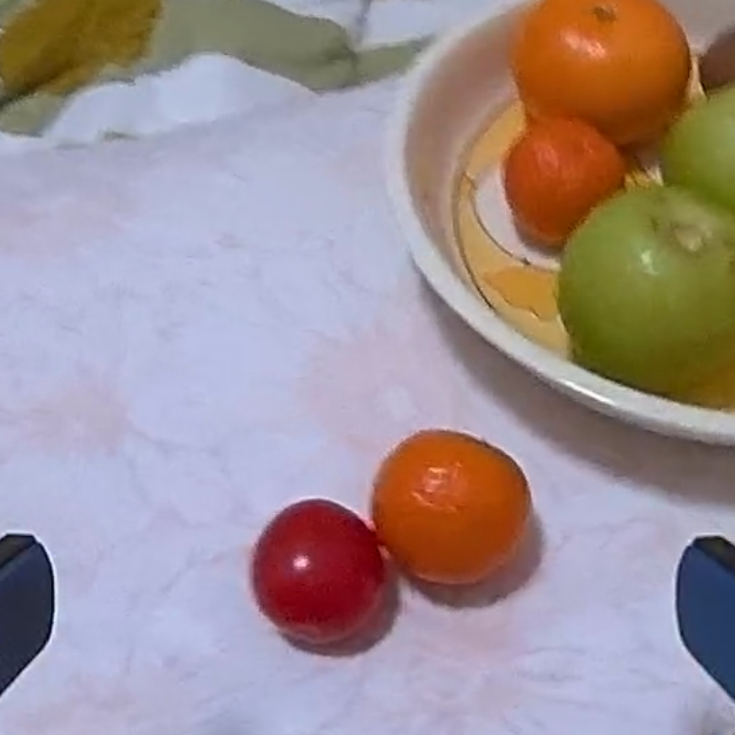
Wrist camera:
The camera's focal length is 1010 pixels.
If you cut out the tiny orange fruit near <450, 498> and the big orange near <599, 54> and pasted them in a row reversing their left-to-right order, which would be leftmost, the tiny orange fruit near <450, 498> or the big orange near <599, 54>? the big orange
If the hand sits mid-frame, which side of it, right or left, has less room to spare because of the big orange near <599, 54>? right
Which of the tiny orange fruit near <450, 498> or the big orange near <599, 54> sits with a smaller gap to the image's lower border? the tiny orange fruit
